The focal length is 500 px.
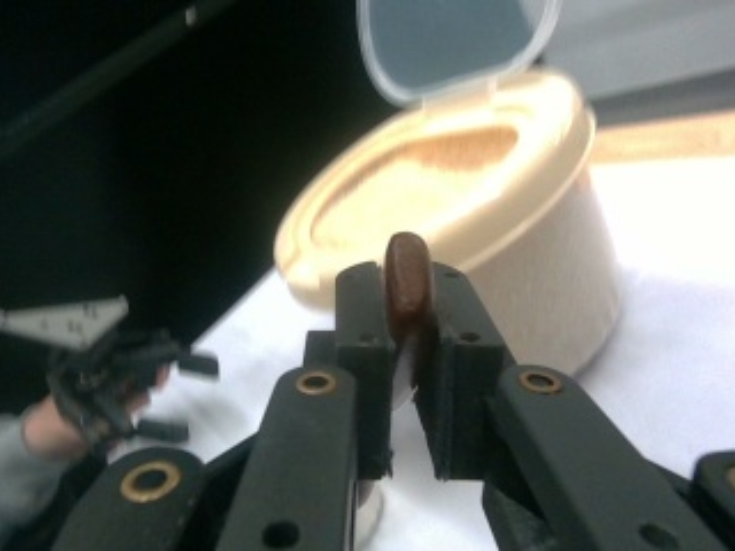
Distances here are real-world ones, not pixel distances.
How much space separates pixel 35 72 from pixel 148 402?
0.932 metres

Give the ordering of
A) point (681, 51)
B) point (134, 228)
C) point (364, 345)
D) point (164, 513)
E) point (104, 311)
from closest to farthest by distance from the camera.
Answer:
point (164, 513), point (364, 345), point (104, 311), point (134, 228), point (681, 51)

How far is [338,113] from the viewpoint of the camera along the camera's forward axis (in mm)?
1470

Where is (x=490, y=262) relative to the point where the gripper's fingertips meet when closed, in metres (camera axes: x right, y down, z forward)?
(0.052, -0.012, 0.125)

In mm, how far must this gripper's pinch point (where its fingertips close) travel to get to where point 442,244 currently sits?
117

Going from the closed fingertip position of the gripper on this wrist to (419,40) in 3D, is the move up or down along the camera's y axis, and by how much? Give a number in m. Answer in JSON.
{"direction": "up", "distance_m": 0.166}

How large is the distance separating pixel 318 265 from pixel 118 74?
1.099 metres

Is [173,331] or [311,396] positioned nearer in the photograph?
[311,396]

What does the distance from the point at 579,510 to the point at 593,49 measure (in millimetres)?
2128

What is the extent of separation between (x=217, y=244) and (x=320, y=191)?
3.309 feet

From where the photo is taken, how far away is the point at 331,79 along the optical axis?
4.728ft

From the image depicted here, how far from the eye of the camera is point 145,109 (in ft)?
3.789

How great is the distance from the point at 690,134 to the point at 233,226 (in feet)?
3.540

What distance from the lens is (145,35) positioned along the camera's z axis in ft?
3.719

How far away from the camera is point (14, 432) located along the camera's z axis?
0.426 m

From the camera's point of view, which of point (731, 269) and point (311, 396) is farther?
point (731, 269)

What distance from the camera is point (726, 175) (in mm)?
369

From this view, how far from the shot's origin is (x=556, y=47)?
1.888 meters

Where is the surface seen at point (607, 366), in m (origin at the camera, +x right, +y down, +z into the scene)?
(0.144, 0.054, 0.302)

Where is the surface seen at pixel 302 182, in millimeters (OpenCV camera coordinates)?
(-189, -267, 1430)

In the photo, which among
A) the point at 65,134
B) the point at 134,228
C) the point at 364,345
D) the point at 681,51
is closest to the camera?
the point at 364,345

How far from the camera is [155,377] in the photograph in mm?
445

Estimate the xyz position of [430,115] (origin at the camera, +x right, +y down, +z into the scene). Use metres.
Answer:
(0.043, -0.110, 0.345)

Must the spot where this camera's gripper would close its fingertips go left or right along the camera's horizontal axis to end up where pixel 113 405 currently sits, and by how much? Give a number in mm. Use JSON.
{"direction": "left", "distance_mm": 211}

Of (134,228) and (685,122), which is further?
(134,228)

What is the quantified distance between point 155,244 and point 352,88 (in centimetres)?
73.1

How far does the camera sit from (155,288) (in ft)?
4.000
